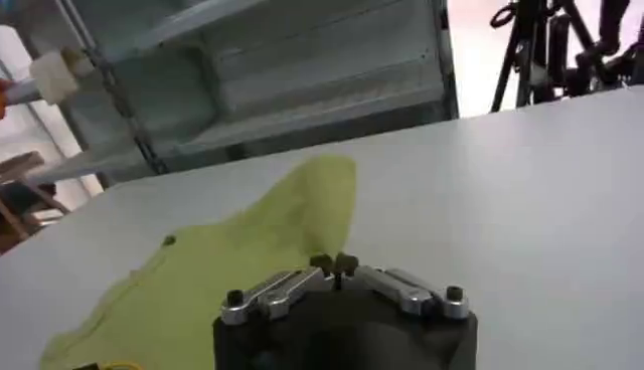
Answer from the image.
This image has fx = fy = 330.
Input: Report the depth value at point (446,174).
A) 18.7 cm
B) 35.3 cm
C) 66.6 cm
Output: B
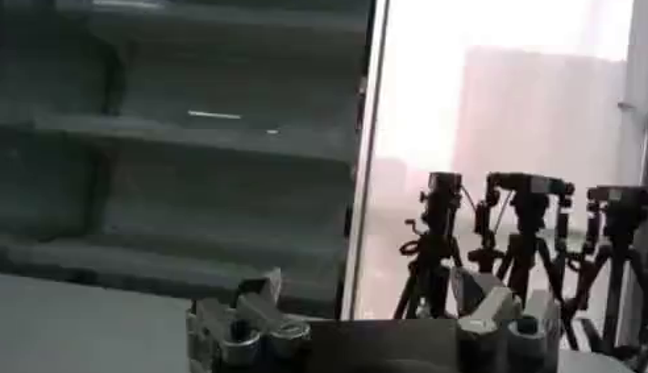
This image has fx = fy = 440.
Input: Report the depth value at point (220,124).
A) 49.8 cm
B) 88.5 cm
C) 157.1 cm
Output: C
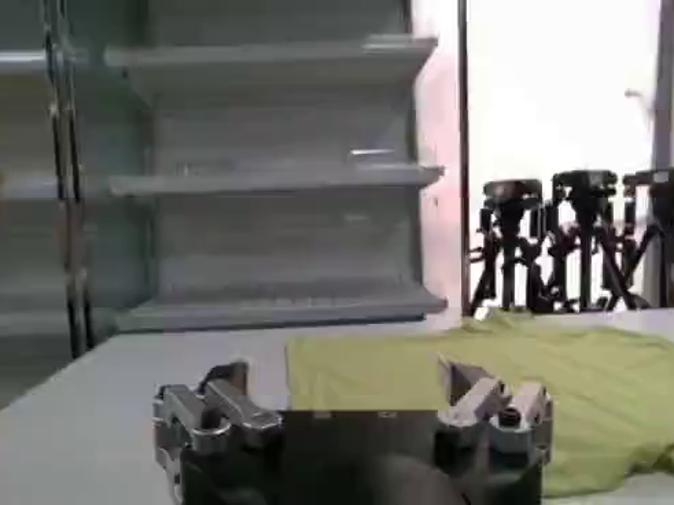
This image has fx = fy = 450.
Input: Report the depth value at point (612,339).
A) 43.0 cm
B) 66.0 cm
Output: B
